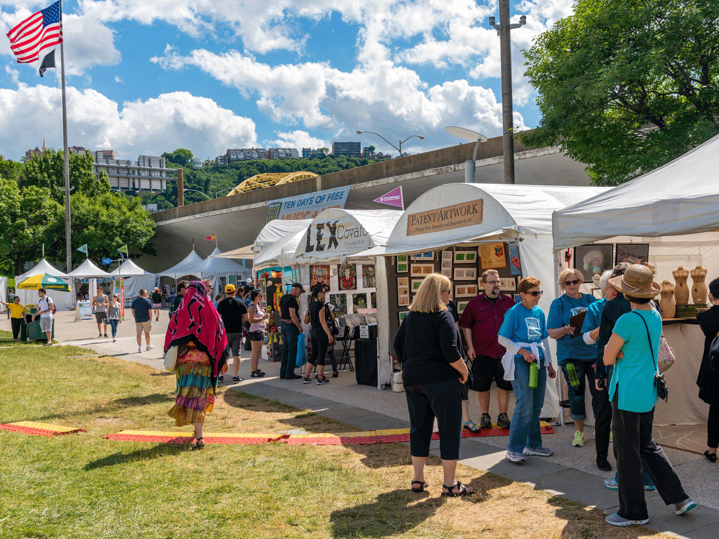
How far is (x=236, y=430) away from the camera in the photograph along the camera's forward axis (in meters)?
7.66

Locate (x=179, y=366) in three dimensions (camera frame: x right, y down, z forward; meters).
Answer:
(-1.97, 1.06, 6.74)

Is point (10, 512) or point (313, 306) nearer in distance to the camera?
point (10, 512)

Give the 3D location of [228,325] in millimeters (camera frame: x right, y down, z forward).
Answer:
(-2252, 963, 10617)

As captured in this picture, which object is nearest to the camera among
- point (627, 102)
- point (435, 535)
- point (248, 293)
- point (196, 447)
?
point (435, 535)

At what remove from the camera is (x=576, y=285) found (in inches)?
240

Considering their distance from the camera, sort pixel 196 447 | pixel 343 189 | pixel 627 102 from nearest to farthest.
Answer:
1. pixel 196 447
2. pixel 627 102
3. pixel 343 189

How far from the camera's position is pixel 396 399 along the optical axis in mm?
9261

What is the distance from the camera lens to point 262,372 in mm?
12379

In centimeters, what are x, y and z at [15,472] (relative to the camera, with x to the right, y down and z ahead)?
(-324, 192, 584)

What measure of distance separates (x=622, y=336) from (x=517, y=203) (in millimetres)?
3881

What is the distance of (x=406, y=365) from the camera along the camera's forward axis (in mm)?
4907

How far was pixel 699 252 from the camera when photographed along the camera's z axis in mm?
8073

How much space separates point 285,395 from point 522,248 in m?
4.68

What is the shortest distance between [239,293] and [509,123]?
8.09 meters

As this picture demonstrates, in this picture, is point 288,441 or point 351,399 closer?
point 288,441

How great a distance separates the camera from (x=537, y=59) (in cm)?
1246

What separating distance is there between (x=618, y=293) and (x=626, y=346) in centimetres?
103

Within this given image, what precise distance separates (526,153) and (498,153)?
56.1 inches

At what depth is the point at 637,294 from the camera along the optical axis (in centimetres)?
412

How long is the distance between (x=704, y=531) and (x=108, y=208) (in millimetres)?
52336

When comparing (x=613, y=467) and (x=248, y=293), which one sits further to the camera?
(x=248, y=293)

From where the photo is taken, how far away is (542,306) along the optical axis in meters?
7.36
